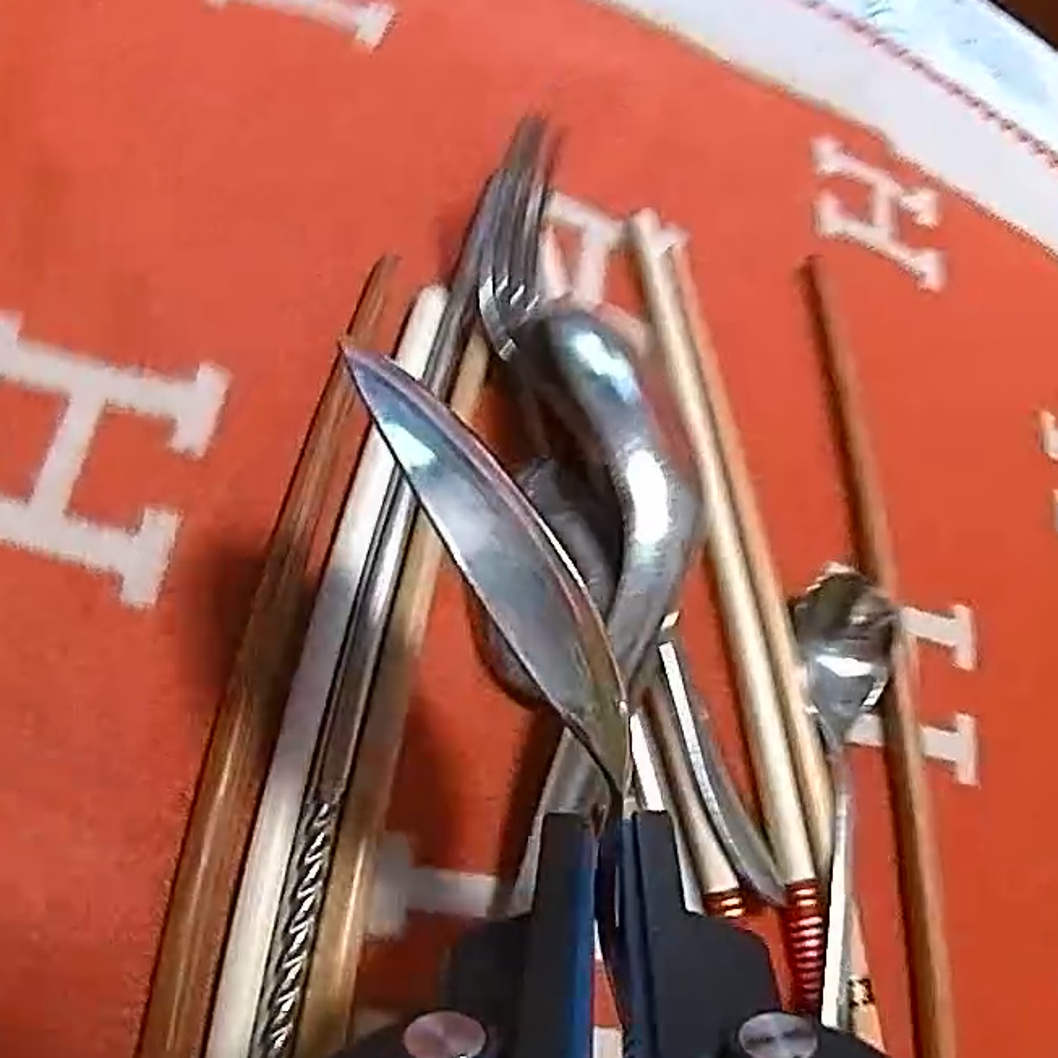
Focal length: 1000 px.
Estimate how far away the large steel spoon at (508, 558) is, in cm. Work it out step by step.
Real span: about 1.1 cm
Edge pixels: (467, 584), (550, 533)
Apparent span = sqrt((550 - 467)^2 + (584 - 533)^2) = 97 px
Distance from the camera = focal length * real span / apparent span = 1000 * 1.1 / 97 = 11.3 cm
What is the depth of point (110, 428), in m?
0.135
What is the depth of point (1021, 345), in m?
0.263
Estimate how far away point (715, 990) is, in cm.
8.7
